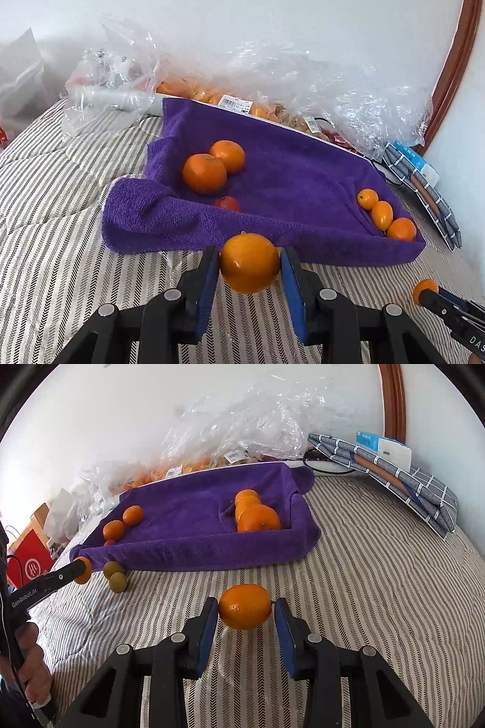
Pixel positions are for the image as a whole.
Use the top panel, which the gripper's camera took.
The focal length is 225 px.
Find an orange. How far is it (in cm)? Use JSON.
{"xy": [248, 264], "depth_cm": 11.4}
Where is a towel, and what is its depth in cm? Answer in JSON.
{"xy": [289, 175], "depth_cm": 28.7}
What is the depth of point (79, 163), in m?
0.185
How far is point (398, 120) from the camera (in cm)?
35.2
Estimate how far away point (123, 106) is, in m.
0.253
